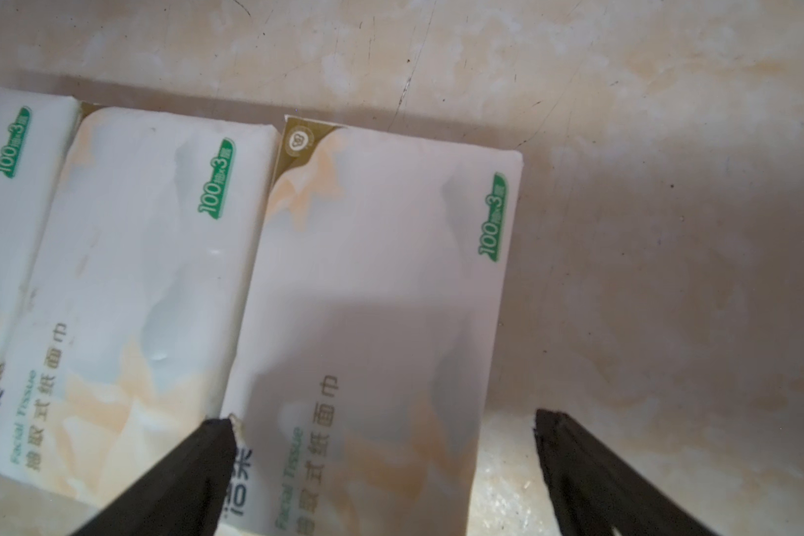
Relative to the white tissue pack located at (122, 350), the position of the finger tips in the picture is lower.
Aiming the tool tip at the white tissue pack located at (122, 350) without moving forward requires 9.1 cm left and 0.9 cm up.
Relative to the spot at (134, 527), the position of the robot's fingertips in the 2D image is higher.
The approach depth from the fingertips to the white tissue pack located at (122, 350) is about 2.6 cm.
